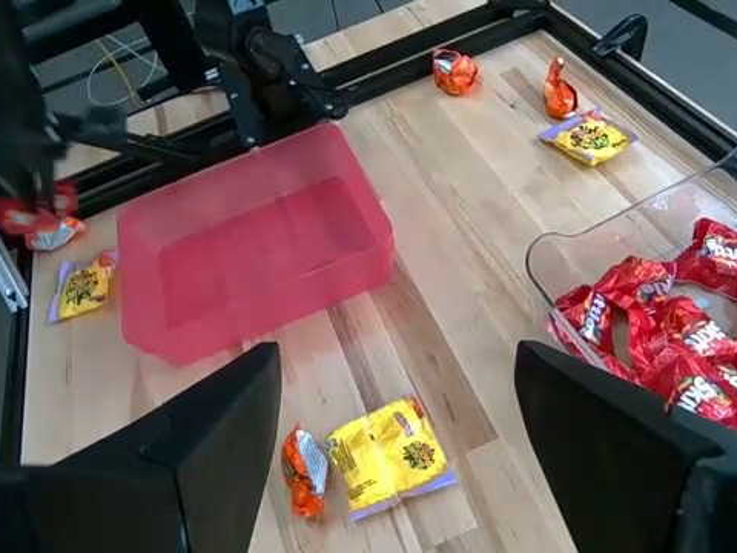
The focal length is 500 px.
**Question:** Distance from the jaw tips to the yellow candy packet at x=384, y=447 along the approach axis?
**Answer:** The remaining forward travel before the fingers are even with the yellow candy packet at x=384, y=447 is 21.9 cm.

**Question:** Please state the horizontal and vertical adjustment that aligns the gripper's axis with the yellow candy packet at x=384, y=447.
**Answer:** The alignment correction needed for the yellow candy packet at x=384, y=447 in the tool frame is 0.9 cm right and 20.4 cm down.

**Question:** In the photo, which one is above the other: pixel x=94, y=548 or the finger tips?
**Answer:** The finger tips appear above pixel x=94, y=548 in the photo.

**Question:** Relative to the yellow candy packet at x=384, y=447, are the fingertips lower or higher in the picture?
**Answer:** In the picture, the fingertips appear higher than the yellow candy packet at x=384, y=447.

